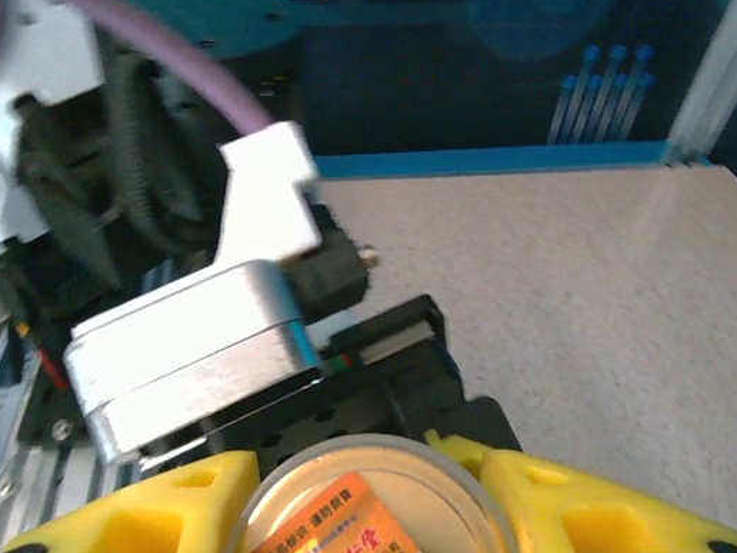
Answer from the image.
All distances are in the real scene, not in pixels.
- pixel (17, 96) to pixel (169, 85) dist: 4.6 in
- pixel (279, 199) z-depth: 4.5 in
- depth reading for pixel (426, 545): 2.8 in
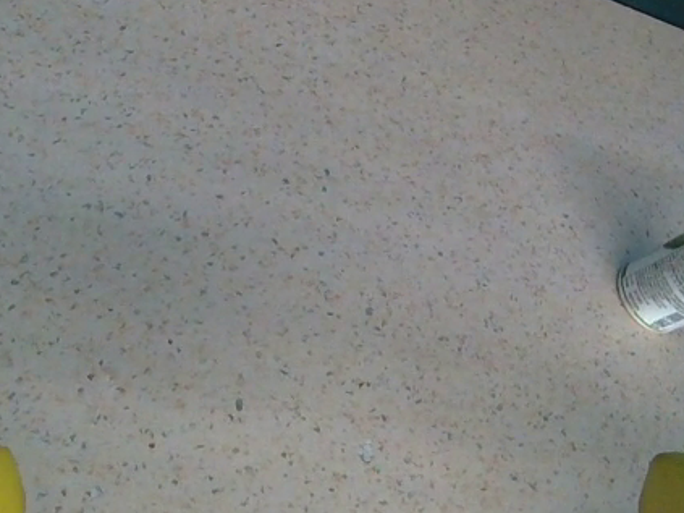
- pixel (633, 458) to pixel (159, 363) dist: 10.4 in
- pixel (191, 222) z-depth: 12.2 in
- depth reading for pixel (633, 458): 14.0 in
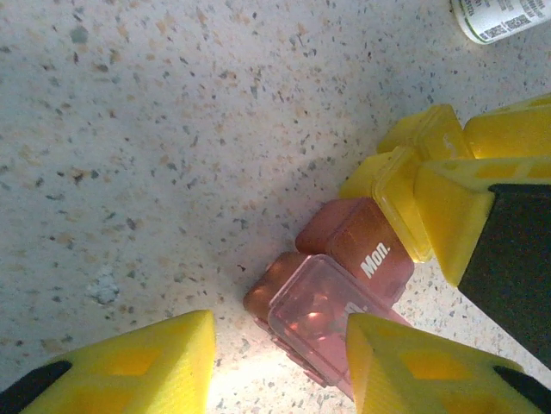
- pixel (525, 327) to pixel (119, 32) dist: 5.6 in
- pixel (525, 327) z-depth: 3.6 in
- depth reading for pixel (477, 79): 7.5 in
